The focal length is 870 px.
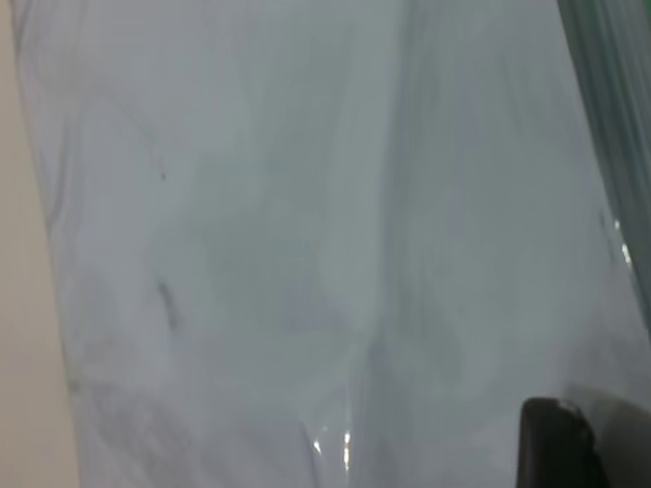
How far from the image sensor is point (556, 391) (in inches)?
6.15

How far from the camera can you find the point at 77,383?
28.3 centimetres

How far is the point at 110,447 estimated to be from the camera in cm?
27.3

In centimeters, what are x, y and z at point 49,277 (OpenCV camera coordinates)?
(-9.0, 1.1, 29.0)

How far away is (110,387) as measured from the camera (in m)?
0.27

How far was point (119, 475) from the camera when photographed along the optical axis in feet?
0.89

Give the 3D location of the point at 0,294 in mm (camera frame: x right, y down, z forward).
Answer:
(-114, 18, 316)

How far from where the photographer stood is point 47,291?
29.1 cm

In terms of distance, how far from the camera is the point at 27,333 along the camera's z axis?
0.997ft

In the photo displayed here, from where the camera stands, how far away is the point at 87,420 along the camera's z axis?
281 mm

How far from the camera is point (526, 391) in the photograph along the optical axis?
16.2 cm
